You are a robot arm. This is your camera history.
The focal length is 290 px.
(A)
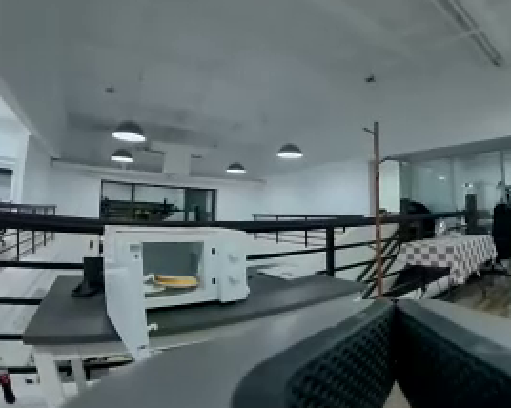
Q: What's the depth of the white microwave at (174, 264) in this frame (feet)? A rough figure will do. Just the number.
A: 4
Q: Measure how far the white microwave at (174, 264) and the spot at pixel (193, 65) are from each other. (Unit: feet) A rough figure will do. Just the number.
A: 15
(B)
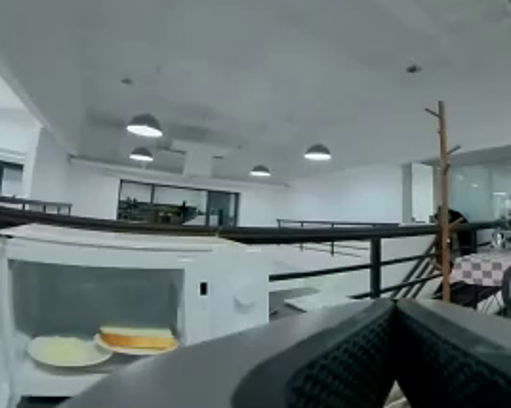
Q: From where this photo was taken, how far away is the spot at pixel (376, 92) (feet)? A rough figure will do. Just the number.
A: 15
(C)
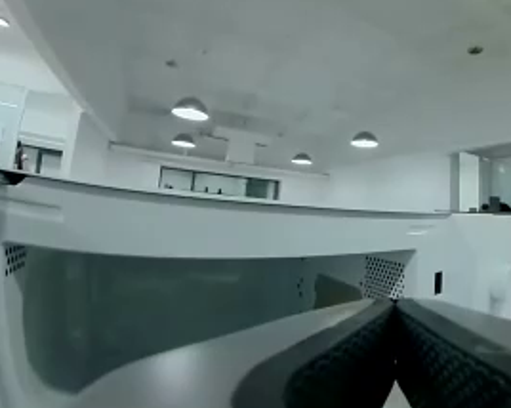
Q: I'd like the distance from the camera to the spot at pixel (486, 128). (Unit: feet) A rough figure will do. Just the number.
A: 11
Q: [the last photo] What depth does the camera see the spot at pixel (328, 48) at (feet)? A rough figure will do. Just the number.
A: 13
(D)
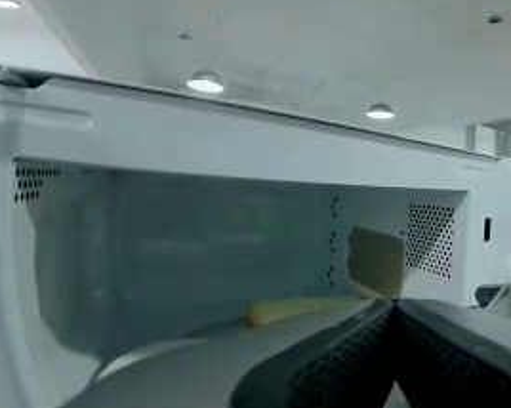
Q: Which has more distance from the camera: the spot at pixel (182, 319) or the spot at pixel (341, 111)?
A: spot at pixel (341, 111)
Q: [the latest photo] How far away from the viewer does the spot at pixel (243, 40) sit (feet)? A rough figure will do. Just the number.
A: 15
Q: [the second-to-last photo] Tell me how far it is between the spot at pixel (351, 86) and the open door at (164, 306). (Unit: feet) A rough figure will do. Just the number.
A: 17
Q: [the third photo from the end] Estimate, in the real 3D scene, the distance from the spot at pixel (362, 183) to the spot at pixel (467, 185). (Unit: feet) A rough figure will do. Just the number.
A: 7
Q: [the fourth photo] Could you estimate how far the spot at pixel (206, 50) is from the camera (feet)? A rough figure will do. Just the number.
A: 16
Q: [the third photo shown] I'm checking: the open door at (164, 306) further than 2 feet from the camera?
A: no
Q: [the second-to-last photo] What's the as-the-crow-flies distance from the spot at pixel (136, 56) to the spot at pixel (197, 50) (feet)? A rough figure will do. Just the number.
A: 4
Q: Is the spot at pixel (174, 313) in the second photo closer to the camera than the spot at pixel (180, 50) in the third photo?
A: yes
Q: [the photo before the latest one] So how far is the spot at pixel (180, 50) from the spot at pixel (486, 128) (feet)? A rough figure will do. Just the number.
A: 16
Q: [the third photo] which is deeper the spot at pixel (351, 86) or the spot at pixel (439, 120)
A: spot at pixel (351, 86)
